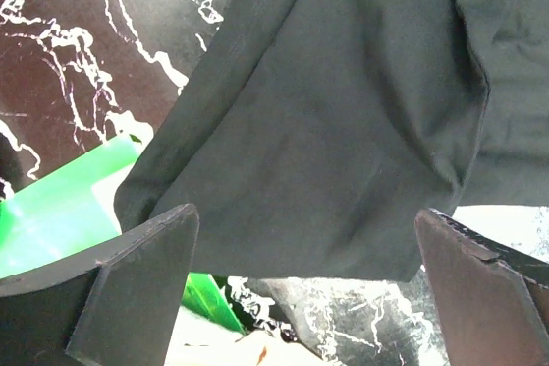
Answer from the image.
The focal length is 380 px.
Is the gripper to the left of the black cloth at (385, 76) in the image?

yes

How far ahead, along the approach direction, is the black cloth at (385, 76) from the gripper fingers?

Looks like 4.6 in.

